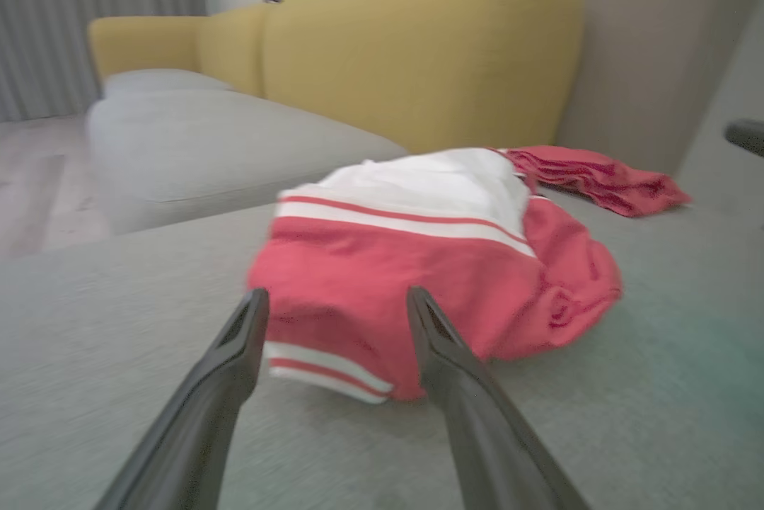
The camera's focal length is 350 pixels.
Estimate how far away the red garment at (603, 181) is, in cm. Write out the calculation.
Actual span ≈ 20.0 cm
Edges: (503, 150), (676, 205)
Apparent span = sqrt((676 - 503)^2 + (205 - 150)^2) = 182 px
Depth = focal length * actual span / apparent span = 350 * 20.0 / 182 = 38.5 cm
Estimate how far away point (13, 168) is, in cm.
159.6
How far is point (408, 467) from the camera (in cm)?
13.3
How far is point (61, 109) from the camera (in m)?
2.682
